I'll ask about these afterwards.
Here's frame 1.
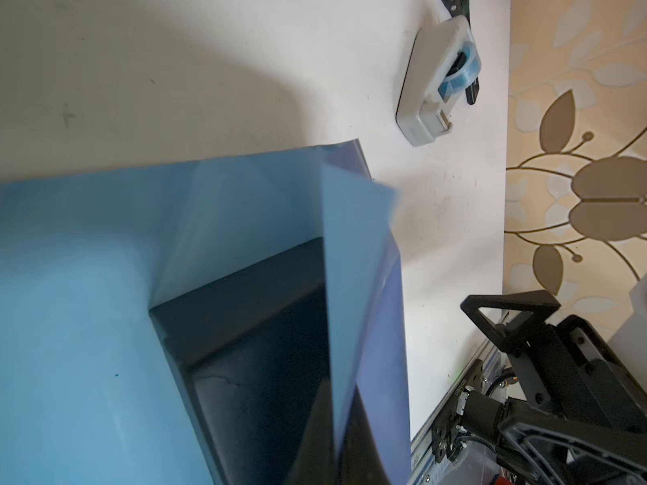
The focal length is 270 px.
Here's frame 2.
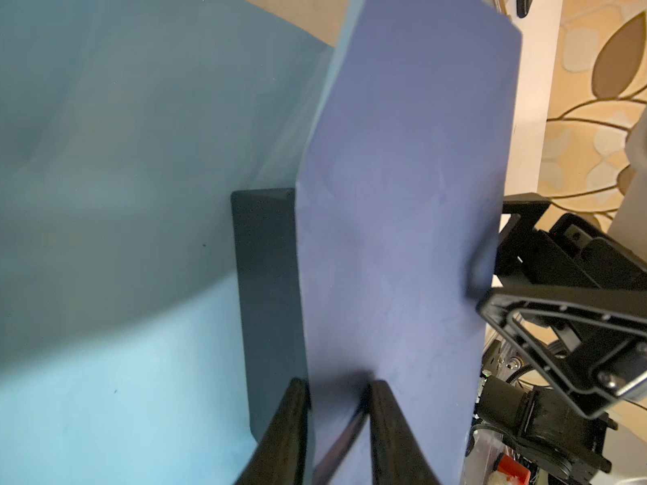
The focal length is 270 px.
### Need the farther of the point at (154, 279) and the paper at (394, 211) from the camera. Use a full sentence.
Of the pair the point at (154, 279) and the paper at (394, 211), the one farther out is the point at (154, 279).

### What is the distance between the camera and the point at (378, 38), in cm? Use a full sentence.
From the viewpoint of this photo, the point at (378, 38) is 6.1 centimetres away.

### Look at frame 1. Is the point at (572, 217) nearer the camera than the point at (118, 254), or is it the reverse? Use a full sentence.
In the depth comparison of the point at (572, 217) and the point at (118, 254), the closer one is the point at (118, 254).

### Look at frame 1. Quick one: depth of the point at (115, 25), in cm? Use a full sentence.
The distance between the lens and the point at (115, 25) is 13.5 centimetres.

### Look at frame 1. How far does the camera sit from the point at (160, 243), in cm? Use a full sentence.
The camera sees the point at (160, 243) at a depth of 15.5 centimetres.

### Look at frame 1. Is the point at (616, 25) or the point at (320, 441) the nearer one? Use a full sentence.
Of the point at (320, 441) and the point at (616, 25), the one nearer the lens is the point at (320, 441).

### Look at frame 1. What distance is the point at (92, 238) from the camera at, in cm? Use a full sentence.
The point at (92, 238) sits 13.7 centimetres from the camera.

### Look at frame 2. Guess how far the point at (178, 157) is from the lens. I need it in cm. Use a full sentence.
Looking through the camera, the point at (178, 157) is about 10.8 centimetres away.

